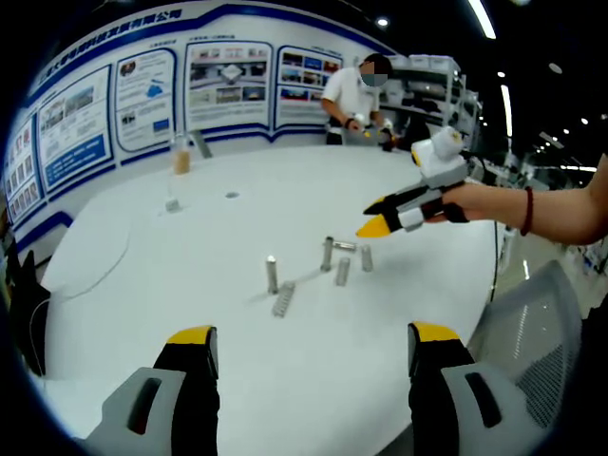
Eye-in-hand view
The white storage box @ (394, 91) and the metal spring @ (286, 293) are 291.4 cm apart.
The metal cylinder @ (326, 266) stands 5.5 cm high.
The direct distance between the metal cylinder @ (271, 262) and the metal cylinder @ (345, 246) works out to 16.3 cm.
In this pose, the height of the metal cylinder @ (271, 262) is 5.8 cm.
